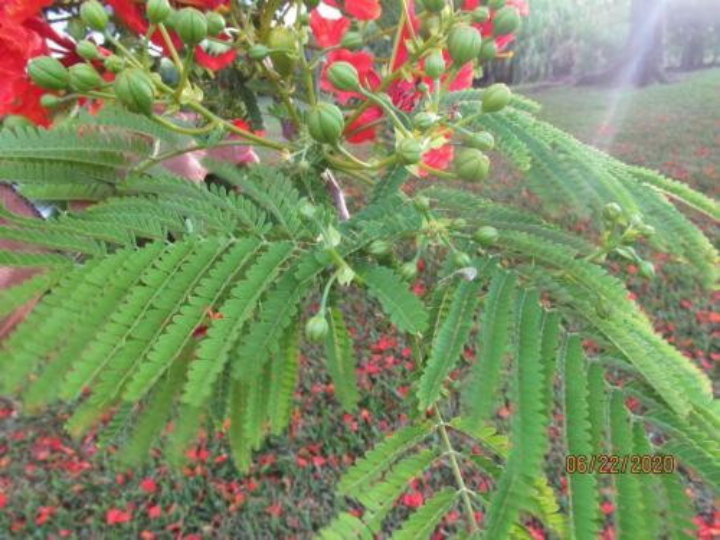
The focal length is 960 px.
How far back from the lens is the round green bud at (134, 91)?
About 46.6 cm.
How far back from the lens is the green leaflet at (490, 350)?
About 45.9 cm.
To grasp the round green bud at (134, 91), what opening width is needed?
About 1.8 cm.
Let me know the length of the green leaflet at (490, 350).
About 7.4 cm.
